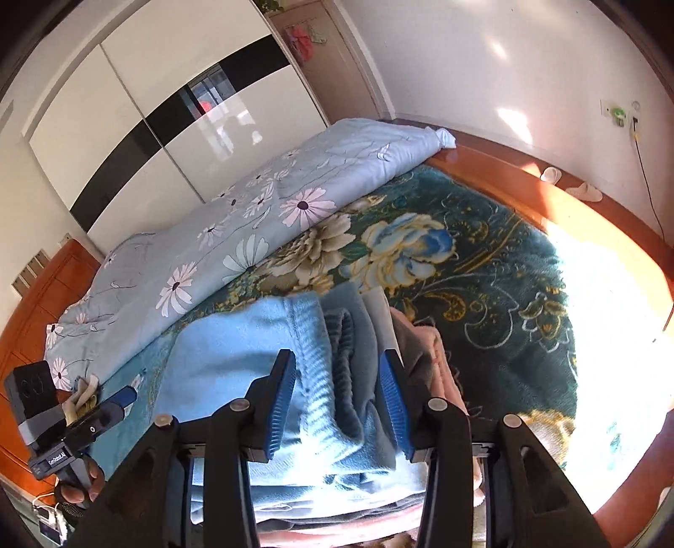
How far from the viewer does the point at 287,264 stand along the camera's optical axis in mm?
568

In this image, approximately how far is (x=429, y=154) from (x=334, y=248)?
0.37 meters

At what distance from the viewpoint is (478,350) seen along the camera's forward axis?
0.26 m

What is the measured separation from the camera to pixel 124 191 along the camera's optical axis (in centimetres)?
134.3

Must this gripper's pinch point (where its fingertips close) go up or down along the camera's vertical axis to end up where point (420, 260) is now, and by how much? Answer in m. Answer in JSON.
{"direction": "up", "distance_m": 0.083}

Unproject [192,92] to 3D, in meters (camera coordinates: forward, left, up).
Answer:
(1.127, 0.944, 1.304)

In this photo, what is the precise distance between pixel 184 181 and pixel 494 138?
2335 millimetres

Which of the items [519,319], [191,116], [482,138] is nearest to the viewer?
[519,319]

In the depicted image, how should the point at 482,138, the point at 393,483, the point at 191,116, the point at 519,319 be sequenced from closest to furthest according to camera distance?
the point at 393,483 → the point at 519,319 → the point at 191,116 → the point at 482,138

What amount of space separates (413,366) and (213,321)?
0.585 ft

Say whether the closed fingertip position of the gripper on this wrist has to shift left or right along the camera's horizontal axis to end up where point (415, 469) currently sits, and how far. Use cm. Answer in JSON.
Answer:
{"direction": "right", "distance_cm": 4.4}

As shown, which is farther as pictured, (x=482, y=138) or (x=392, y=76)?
(x=392, y=76)

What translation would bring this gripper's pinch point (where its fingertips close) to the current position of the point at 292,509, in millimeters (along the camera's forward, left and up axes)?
(4, 32, -120)

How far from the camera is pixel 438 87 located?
162.3 centimetres

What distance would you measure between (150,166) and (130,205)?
1.165 ft

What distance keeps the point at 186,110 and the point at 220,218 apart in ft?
3.42

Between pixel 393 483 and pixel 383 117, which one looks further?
pixel 383 117

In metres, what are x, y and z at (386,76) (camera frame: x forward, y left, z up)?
(2.185, -0.590, 2.472)

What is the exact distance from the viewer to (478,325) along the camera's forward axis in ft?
0.91

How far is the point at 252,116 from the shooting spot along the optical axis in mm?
1378

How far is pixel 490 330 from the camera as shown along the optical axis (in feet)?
0.87

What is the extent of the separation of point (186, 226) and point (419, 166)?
4.064 feet

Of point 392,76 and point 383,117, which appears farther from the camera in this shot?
point 383,117

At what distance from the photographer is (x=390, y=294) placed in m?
0.38

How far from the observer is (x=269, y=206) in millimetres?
694

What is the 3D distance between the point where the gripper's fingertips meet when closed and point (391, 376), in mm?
39

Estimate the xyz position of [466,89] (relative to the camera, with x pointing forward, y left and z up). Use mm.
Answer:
(1343, -1007, 1535)
